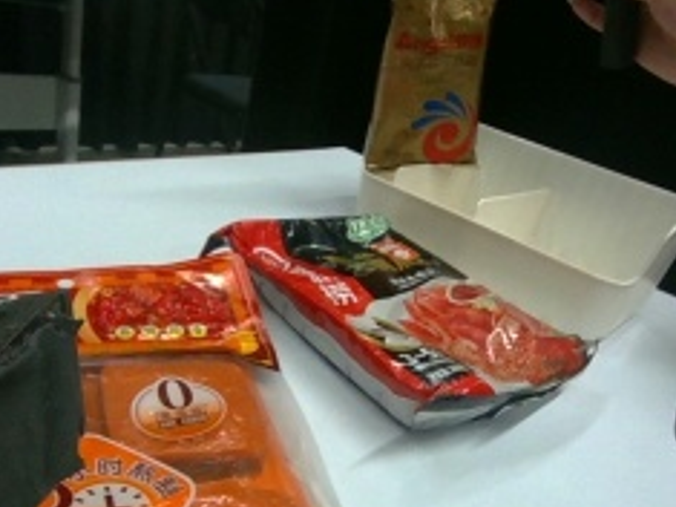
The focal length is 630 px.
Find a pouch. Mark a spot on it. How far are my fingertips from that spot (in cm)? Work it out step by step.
Where the fingertips would meet: at (375, 338), depth ≈ 11.4 cm
Pouch: at (432, 73), depth ≈ 45.9 cm
Ahead = object depth - fingertip depth = 45.9 - 11.4 = 34.5 cm
Right of the fingertips ≈ 7.1 cm
Down from the fingertips ≈ -17.2 cm
Straight-line distance = √(ahead² + right² + down²) = √(34.5² + 7.1² + (-17.2)²) = 39.2 cm
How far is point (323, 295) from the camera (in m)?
0.333
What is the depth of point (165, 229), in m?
0.434
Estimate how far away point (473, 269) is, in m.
0.447
